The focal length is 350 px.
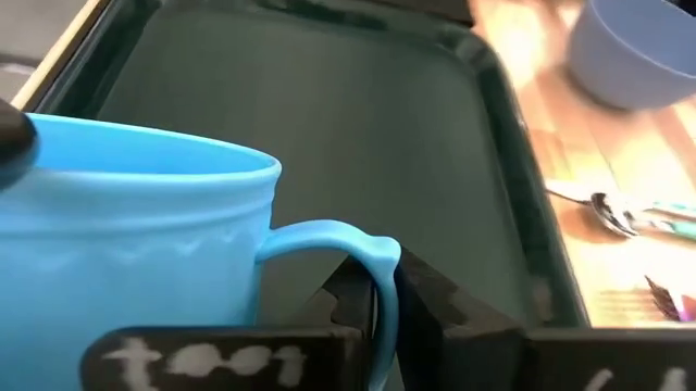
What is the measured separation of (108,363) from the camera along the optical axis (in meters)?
0.04

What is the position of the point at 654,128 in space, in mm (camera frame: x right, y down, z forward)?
(334, -78, 383)

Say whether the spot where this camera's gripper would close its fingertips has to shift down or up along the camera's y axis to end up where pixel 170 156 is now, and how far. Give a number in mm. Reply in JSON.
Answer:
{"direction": "up", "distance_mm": 33}

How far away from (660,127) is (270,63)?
1.394 feet

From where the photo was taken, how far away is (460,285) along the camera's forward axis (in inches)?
9.41

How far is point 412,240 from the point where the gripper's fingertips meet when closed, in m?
0.14

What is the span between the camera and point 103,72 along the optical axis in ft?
0.88

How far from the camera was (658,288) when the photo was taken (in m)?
0.27

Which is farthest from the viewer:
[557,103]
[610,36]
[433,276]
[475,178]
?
[557,103]

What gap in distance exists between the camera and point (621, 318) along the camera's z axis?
251 millimetres

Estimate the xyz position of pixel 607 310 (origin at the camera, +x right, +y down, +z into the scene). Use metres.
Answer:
(0.186, 0.080, 0.252)

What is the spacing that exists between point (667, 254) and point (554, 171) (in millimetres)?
111

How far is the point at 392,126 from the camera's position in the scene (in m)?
0.30

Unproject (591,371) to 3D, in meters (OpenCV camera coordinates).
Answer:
(0.026, 0.018, 0.037)

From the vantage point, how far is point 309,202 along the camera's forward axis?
249 mm

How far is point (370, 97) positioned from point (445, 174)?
0.10 m

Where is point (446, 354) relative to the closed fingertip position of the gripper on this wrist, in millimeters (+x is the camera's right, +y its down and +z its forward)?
(5, 6, -53)

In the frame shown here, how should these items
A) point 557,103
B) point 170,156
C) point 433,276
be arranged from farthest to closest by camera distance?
point 557,103 → point 170,156 → point 433,276

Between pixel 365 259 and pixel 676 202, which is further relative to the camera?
pixel 676 202

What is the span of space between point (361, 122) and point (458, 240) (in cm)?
12.6

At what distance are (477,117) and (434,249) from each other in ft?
0.50

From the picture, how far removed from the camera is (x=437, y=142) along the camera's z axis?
0.30 metres

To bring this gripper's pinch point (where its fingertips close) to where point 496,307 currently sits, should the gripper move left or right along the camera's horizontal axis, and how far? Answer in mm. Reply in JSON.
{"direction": "right", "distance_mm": 88}

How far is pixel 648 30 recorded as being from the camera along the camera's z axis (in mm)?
384

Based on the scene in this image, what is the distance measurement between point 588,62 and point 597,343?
16.47 inches

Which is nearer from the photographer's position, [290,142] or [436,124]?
[290,142]

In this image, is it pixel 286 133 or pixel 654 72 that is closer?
pixel 286 133
